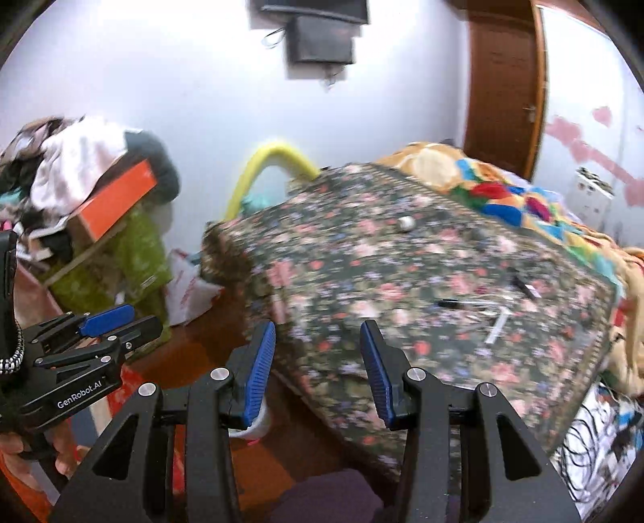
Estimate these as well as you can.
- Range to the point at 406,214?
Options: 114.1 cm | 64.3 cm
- 64.3 cm
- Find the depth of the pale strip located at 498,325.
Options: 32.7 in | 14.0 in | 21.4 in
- 14.0 in
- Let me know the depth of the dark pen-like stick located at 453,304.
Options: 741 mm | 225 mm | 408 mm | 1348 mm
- 408 mm
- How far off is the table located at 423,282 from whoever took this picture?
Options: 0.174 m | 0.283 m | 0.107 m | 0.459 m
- 0.459 m
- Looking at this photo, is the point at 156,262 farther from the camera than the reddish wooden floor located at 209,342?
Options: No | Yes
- No
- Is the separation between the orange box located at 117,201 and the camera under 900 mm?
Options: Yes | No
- Yes
